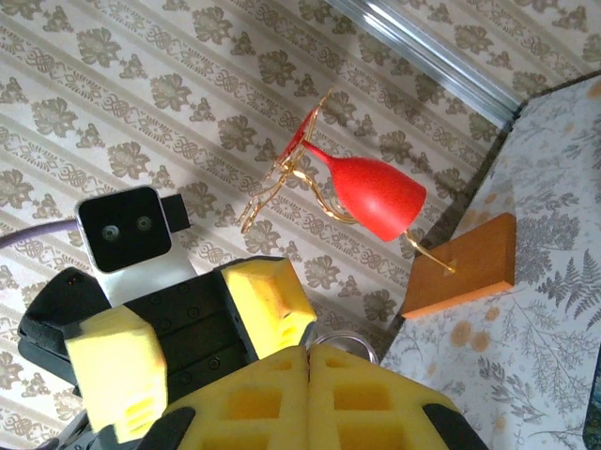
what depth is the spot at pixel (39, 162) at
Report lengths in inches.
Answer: 24 inches
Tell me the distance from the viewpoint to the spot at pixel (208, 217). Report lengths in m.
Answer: 0.67 metres
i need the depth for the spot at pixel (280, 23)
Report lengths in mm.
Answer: 672 millimetres
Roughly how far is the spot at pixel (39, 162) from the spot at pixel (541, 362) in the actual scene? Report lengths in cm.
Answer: 78 centimetres
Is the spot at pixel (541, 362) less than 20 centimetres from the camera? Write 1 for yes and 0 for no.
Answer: 0
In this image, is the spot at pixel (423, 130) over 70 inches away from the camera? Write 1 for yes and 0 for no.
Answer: 0
